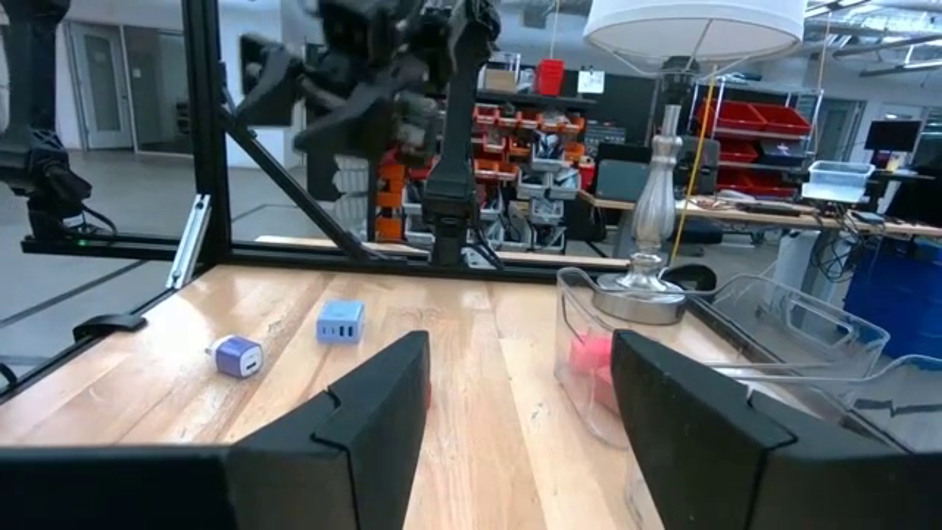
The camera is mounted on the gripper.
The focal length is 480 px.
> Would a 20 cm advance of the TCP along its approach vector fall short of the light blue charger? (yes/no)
yes
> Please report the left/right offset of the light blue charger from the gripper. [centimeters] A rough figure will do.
left by 16 cm
